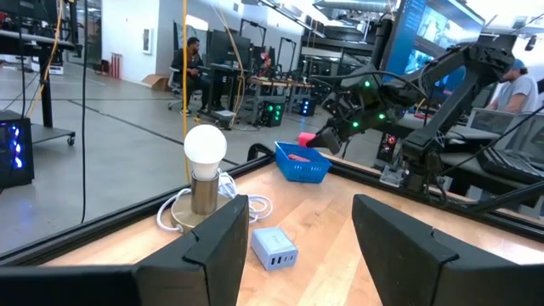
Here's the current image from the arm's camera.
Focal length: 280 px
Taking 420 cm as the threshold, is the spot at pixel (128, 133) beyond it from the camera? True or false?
False.
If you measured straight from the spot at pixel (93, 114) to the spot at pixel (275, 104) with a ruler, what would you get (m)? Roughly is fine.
Between the spot at pixel (93, 114) and the spot at pixel (275, 104), the distance is 2.57 m.
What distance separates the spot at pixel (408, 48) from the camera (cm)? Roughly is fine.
The z-distance from the camera to the spot at pixel (408, 48) is 108 cm.
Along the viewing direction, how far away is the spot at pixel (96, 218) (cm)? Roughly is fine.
The range from the camera to the spot at pixel (96, 218) is 37 cm.
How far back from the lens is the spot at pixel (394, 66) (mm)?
The distance between the lens and the spot at pixel (394, 66) is 1085 mm.
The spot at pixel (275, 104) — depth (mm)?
Seen from the camera, the spot at pixel (275, 104) lies at a depth of 4369 mm.
